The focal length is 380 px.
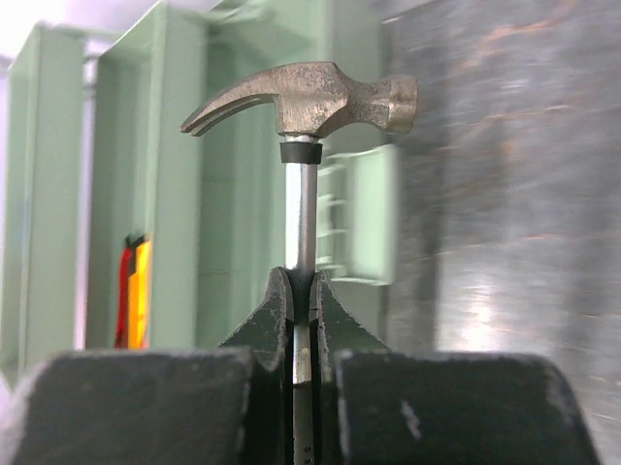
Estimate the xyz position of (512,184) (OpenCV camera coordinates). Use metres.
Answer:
(0.152, -0.037, 0.281)

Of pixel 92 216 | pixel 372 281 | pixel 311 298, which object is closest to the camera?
pixel 311 298

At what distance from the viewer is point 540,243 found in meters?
0.267

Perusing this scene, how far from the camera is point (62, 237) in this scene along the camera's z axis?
1.181 ft

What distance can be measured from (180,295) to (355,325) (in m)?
0.251

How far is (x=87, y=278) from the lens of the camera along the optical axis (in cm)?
38.0

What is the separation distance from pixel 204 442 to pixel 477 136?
1.049 feet

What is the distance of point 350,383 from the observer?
3.4 cm

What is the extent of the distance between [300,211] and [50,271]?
322 mm

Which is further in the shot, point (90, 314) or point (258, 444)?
point (90, 314)

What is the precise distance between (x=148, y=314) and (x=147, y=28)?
271 millimetres

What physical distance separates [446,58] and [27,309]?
1.405ft

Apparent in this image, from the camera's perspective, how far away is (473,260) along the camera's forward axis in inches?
11.78

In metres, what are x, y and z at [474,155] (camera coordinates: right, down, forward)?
(0.132, -0.063, 0.301)

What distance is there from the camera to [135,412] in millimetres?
31

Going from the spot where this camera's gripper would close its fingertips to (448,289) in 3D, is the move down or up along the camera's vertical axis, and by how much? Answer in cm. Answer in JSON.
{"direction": "down", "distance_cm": 2.8}

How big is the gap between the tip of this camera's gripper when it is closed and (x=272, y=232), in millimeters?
306

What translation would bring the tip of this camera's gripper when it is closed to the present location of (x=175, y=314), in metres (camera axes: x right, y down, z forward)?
(-0.106, 0.048, 0.158)

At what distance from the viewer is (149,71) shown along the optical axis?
41.7 cm

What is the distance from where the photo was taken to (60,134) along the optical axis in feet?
1.196

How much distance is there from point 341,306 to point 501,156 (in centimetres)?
24.1

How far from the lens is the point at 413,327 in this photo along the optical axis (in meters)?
0.332

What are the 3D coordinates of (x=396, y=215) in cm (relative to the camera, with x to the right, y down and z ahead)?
(8.0, -1.7, 34.8)

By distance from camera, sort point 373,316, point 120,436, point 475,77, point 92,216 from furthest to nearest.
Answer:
point 92,216, point 373,316, point 475,77, point 120,436

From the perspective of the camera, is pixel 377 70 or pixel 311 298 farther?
pixel 377 70

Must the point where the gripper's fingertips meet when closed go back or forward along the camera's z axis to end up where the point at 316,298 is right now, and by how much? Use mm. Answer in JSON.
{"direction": "back", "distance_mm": 38}

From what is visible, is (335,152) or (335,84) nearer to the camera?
(335,84)
